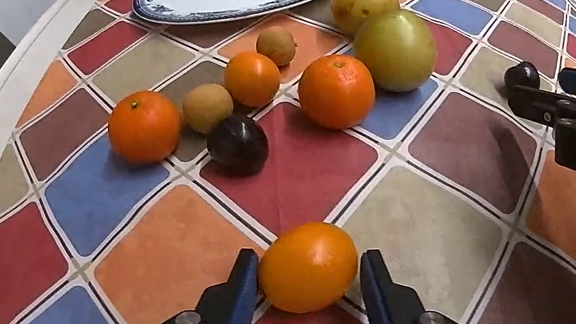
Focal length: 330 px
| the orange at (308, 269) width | 3.7 centimeters |
